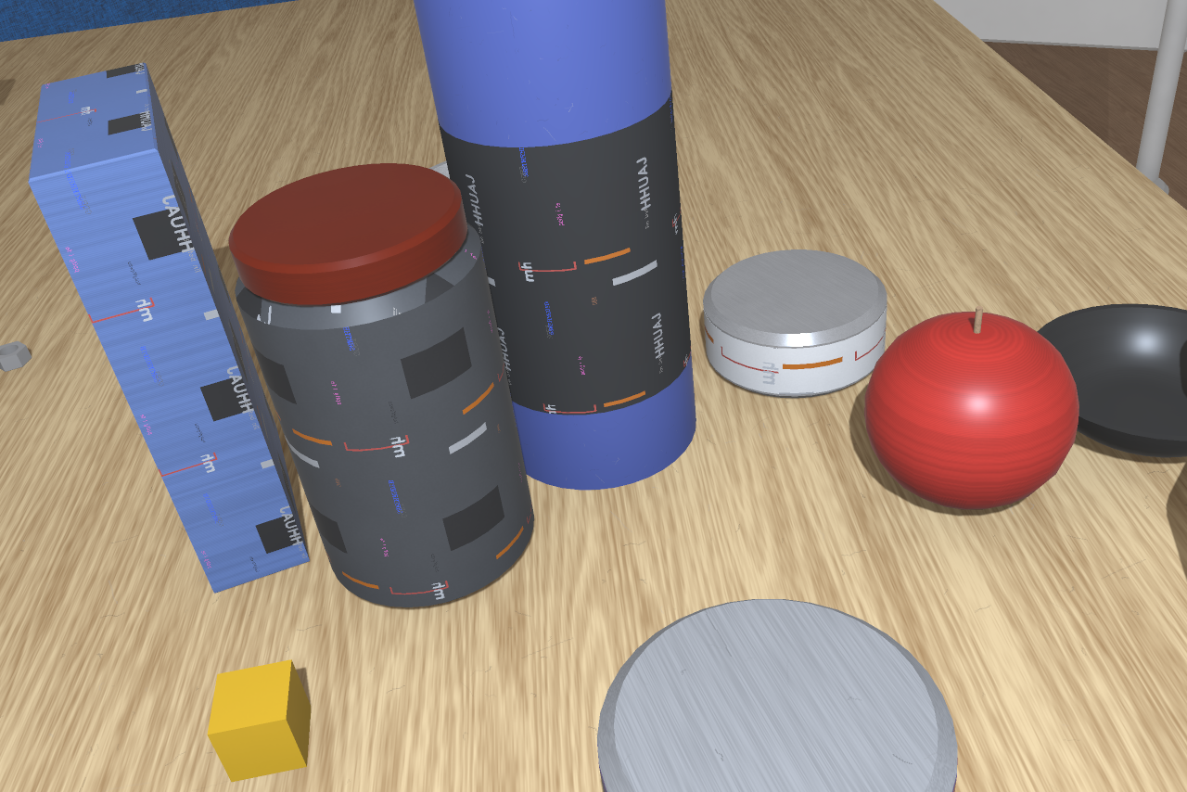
Tell me by how much the can at (795,323) is farther from the camera than the box at (165,318). Use inches. A rough figure will do.
About 5 inches
Tell me by how much point (917,7) is farther from the camera than the nut at (14,356). Use inches. A rough figure will do.
About 13 inches
Tell me by how much point (934,93) is farther from the camera than point (473,561). Use inches. A rough figure will do.
About 14 inches
Tell me by how much the cube at (260,721) is farther from the camera than point (676,673). Use inches. A rough figure will do.
About 4 inches
Which is at a greater distance from the camera, point (529,325) or point (391,30)?
Point (391,30)
